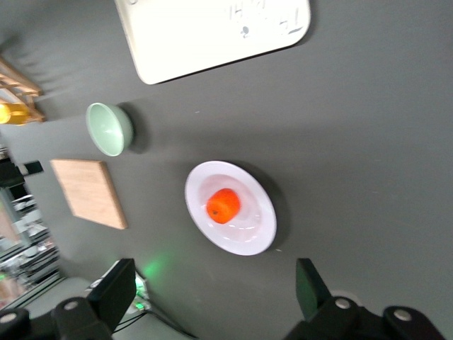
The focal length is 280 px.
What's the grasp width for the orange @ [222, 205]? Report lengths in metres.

0.072 m

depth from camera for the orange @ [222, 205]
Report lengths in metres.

0.539 m

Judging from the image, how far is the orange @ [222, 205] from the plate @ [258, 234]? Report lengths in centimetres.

9.6 cm

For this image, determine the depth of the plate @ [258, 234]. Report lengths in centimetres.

55.3 cm

